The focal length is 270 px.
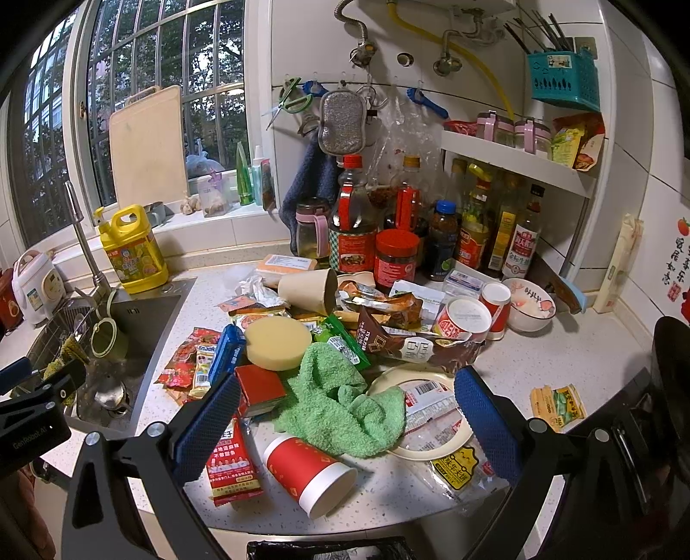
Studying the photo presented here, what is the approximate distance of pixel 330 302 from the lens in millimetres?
436

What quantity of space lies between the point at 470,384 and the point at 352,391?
0.226 metres

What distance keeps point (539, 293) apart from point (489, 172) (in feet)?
0.880

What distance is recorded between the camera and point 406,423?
1.000 ft

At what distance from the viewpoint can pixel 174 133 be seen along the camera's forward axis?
516 millimetres

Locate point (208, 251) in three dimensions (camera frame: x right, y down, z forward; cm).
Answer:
(-35.8, -12.1, 60.9)

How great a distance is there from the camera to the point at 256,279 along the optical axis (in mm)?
456

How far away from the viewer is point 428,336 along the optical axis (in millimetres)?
315

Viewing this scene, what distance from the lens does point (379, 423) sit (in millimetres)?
287

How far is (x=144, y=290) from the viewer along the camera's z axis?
0.545 metres

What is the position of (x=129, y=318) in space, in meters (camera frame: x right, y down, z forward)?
(-0.605, 0.055, 0.548)

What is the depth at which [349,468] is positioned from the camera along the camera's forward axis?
21.5 cm

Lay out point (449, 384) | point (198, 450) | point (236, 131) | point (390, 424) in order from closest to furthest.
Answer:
point (198, 450)
point (390, 424)
point (449, 384)
point (236, 131)

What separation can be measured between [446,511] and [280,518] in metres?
0.188

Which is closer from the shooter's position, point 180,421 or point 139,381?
point 180,421

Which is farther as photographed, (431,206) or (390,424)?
(431,206)

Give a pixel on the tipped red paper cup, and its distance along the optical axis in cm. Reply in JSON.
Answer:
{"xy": [308, 472], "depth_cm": 20.8}

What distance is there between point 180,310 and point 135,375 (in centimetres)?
36.5
